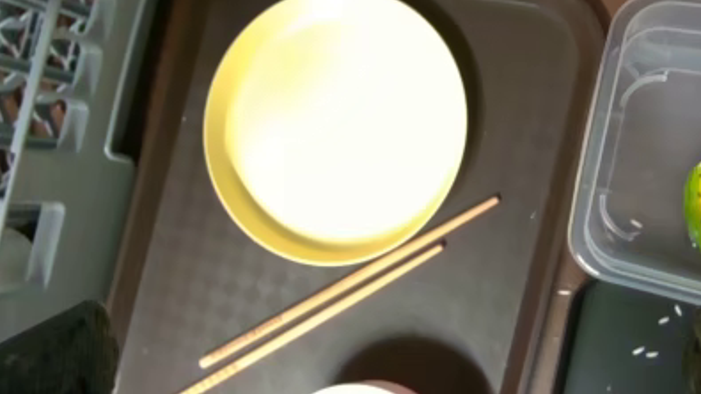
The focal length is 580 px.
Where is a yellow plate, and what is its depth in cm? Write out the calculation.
Position in the image: (336, 110)
Opposite edges: (204, 126), (465, 126)
Size in pixels = 465 - 204 = 261 px
Physical size ≈ 18.5 cm
Distance = focal length × physical size / size in pixels = 580 × 18.5 / 261 = 41.1 cm
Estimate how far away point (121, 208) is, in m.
0.439
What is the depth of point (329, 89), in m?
0.403
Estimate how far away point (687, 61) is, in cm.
34.6
